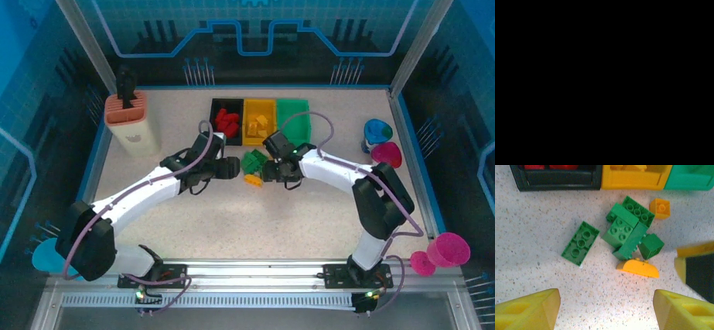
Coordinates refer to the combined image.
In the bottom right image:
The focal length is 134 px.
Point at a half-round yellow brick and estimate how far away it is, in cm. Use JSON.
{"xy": [638, 268], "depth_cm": 20.6}
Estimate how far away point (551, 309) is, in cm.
8.1
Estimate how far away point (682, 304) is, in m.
0.068
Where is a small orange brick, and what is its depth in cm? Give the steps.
Pixel: (660, 207)
Edge pixels: (649, 208), (670, 208)
Size in the image = 670 − 649 = 21 px
Actual size ≈ 3.8 cm
Depth = focal length × actual size / size in the image = 134 × 3.8 / 21 = 24.2 cm
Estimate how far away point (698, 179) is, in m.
0.258
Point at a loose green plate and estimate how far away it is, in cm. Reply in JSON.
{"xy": [581, 243], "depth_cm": 20.4}
